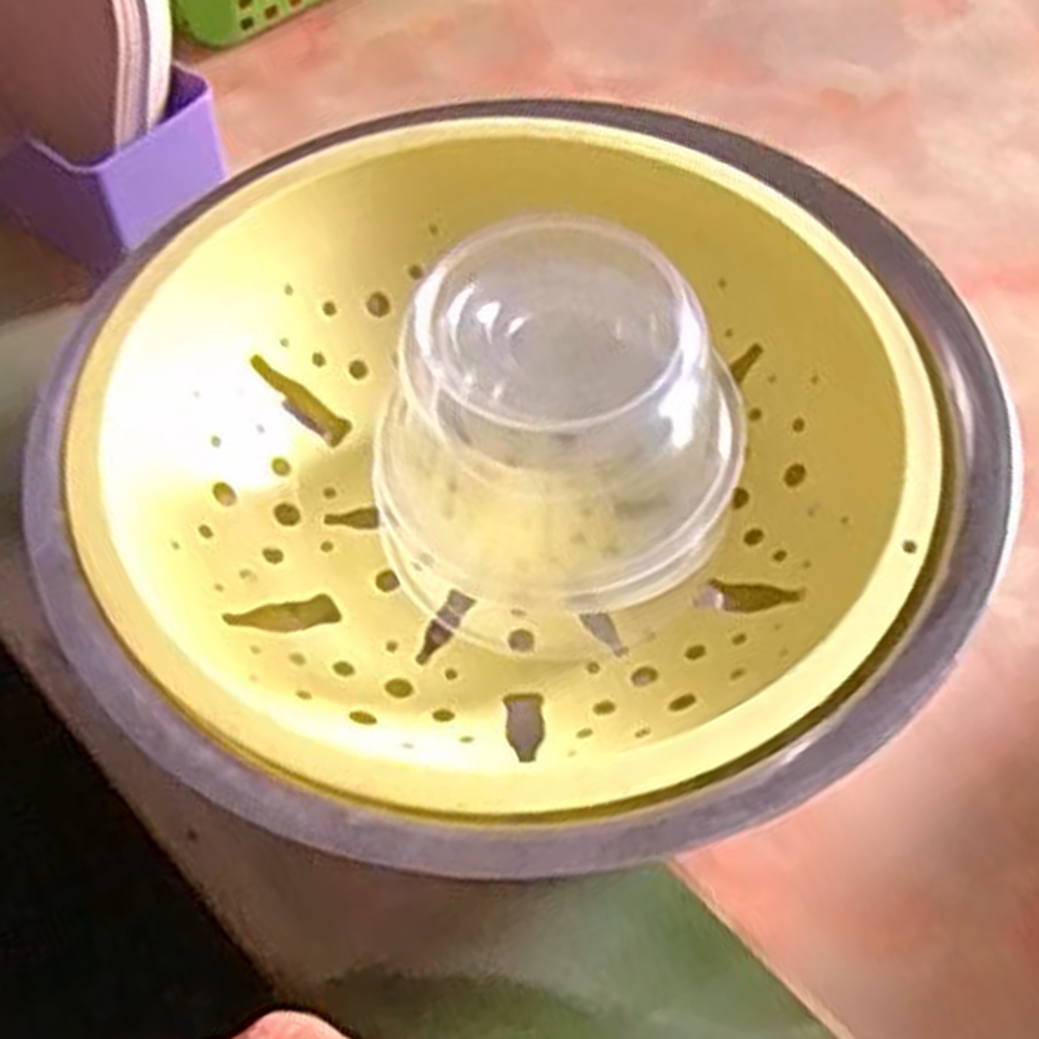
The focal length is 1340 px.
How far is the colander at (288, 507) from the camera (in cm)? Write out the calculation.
Edges: (59, 469), (942, 469)
Actual span ≈ 28.3 cm
Span in pixels = 942 − 59 = 883 px
Depth = focal length × actual span ÷ span in pixels = 1340 × 28.3 ÷ 883 = 42.9 cm
